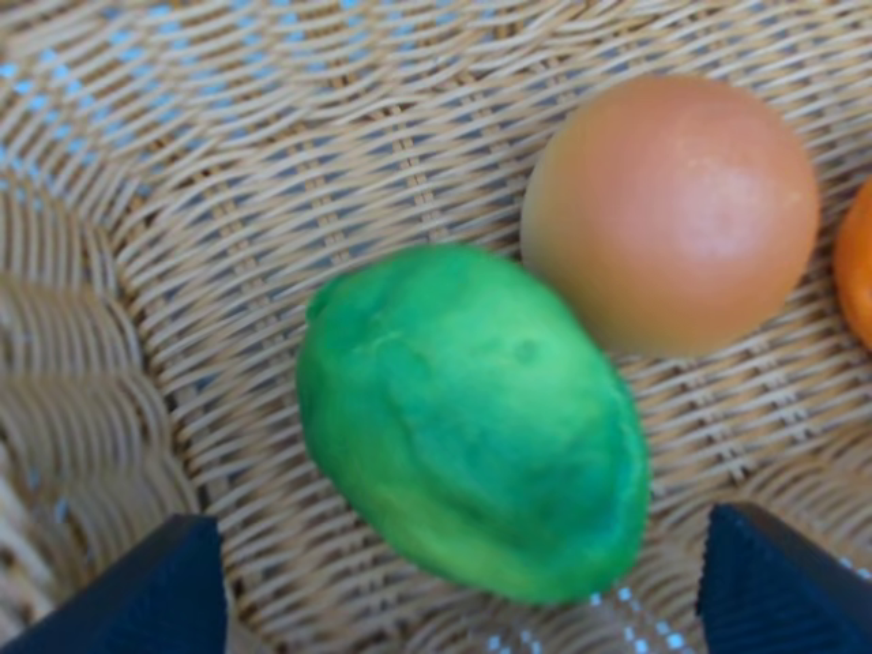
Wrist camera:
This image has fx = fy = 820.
Estimate the distance from the fingertips to the peach.
a) 57 cm b) 16 cm c) 9 cm d) 30 cm
c)
If I'm looking through this camera, how far away is the green fruit?
a) 10 cm b) 14 cm
b)
